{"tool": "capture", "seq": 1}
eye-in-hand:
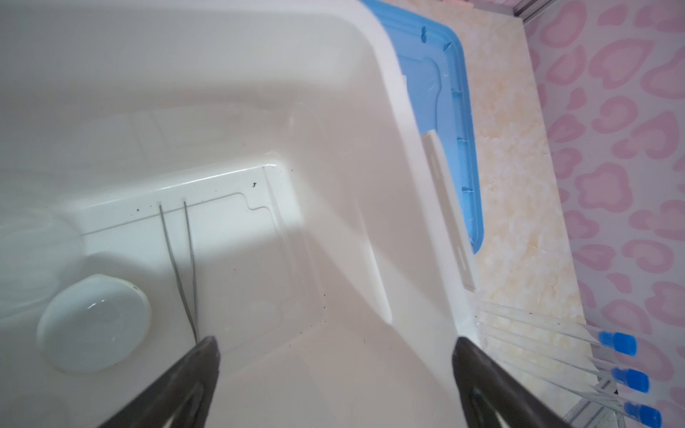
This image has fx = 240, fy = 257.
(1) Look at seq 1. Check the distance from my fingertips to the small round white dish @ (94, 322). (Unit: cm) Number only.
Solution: 21.2
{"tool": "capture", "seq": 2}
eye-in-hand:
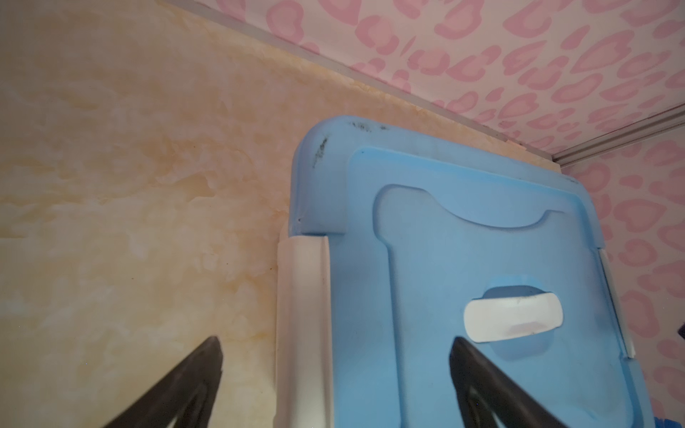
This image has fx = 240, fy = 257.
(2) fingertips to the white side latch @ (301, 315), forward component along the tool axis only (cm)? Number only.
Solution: 1.5
